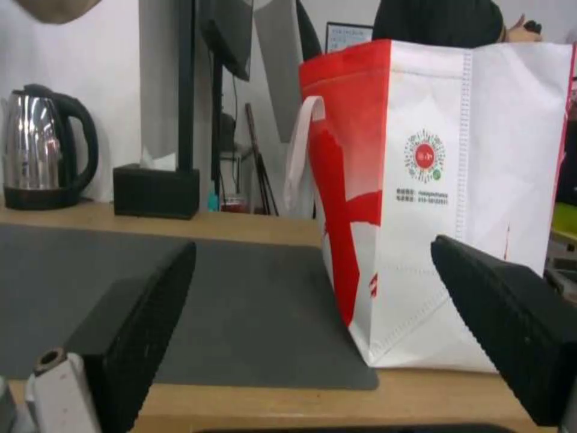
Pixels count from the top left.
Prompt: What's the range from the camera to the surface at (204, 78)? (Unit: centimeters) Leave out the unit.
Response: 125.6

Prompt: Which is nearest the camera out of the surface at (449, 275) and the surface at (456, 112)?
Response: surface at (449, 275)

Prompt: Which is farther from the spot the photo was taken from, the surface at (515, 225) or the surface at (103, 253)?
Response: surface at (103, 253)

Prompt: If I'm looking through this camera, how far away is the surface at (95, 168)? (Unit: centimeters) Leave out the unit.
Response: 82.3

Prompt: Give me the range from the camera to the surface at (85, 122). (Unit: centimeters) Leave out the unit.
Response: 78.3

